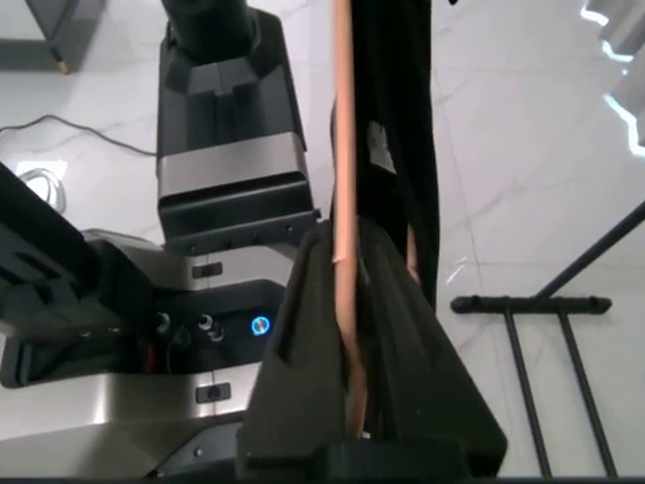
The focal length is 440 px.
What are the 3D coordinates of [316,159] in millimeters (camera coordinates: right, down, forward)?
(-20, -250, 1316)

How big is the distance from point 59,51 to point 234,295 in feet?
4.742

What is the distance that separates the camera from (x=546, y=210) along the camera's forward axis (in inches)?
49.93

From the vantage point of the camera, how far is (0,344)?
297mm

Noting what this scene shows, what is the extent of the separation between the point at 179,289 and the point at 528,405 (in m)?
0.928

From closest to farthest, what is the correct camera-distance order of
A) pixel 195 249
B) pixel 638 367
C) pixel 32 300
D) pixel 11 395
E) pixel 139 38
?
pixel 32 300 → pixel 11 395 → pixel 195 249 → pixel 638 367 → pixel 139 38

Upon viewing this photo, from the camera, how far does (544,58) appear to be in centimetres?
156.1

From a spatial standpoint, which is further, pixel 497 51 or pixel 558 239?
pixel 497 51

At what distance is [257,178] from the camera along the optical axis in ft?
1.317

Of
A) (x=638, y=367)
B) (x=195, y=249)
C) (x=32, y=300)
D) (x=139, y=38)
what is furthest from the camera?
(x=139, y=38)

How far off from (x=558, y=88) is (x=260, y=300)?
5.016ft

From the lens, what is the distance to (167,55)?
476mm

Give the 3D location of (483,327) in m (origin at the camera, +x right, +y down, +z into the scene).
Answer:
(0.400, 0.214, 1.092)

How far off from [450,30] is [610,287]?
3.518 ft

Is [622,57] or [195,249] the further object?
[622,57]

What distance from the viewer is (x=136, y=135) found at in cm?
130.8

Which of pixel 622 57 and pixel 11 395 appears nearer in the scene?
pixel 11 395

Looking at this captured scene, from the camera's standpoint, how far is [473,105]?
145.7 cm

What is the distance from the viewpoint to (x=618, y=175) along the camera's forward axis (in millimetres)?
1321

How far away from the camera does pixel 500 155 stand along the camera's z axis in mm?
1362

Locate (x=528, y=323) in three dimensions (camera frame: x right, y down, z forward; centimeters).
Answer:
(52.1, 20.7, 110.7)

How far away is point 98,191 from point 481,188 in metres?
1.116

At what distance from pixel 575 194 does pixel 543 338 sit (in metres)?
0.475
